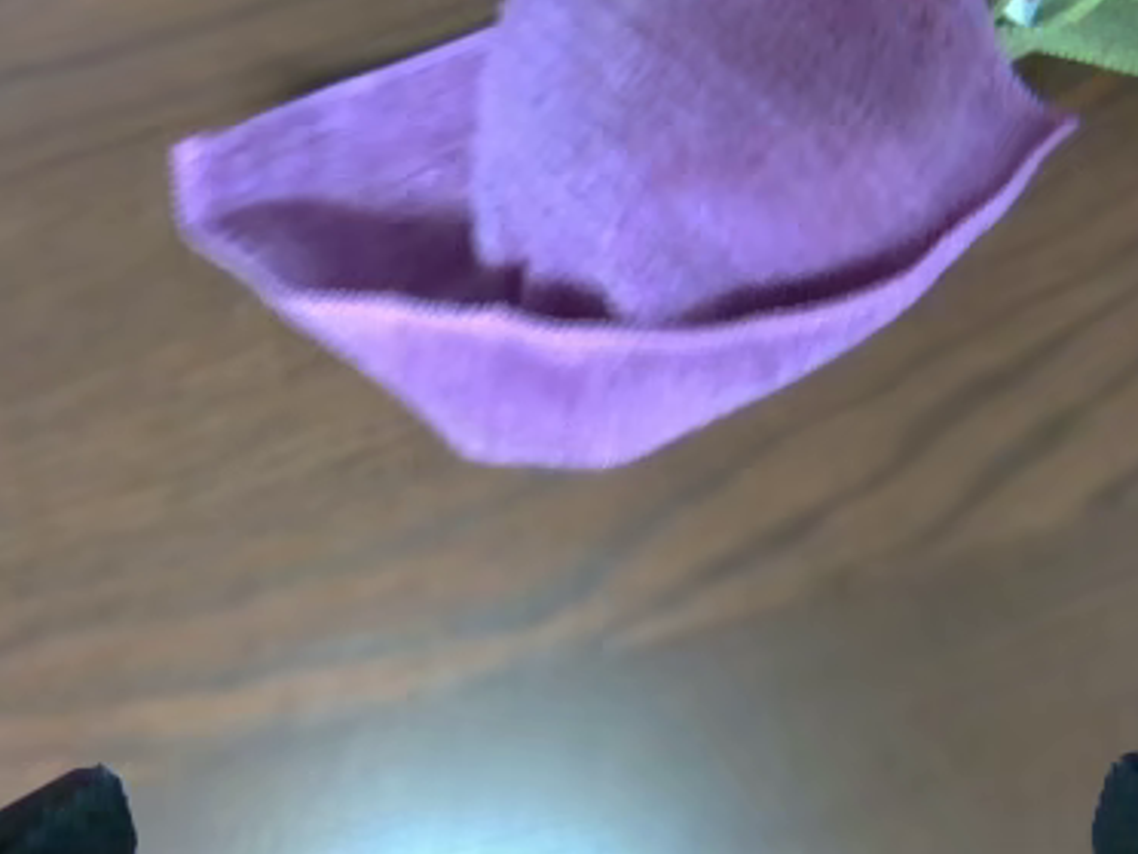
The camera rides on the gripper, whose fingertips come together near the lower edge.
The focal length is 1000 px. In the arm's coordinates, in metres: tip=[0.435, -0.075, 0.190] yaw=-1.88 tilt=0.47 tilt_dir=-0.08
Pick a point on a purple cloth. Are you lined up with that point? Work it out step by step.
Purple cloth: pixel (591, 218)
Where the gripper would land: (674, 614)
Gap right in the image ~ -0.018 m
Gap up in the image ~ 0.103 m
Image right, in the arm's axes = (cos(yaw), sin(yaw)) = (cos(-1.88), sin(-1.88)) = (-0.304, -0.953)
Image up, in the arm's axes = (-sin(yaw), cos(yaw)) = (0.953, -0.304)
Move = gap right * image right + gap up * image up = -0.018 * (-0.304, -0.953) + 0.103 * (0.953, -0.304) = (0.104, -0.014) m
Goal = tip + move = (0.435, -0.075) + (0.104, -0.014) = (0.539, -0.089) m
Length of the move = sqrt(0.104**2 + (-0.014)**2) = 0.105 m
Lined up (within 0.02 m)? 0.105 >= 0.02, so no
